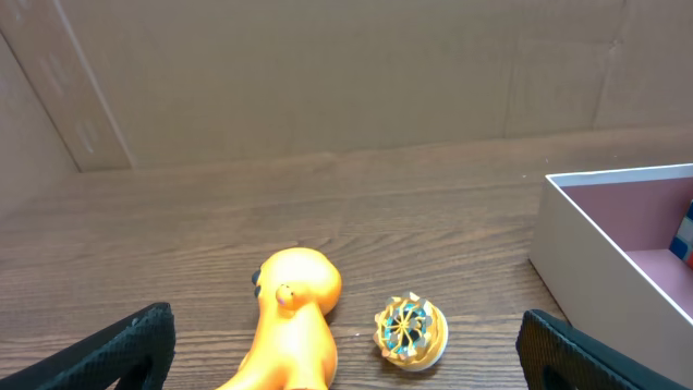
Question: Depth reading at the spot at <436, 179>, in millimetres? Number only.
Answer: 494

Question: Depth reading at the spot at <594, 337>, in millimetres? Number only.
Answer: 242

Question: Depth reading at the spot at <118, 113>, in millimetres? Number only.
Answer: 594

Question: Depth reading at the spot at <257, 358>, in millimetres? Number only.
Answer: 205

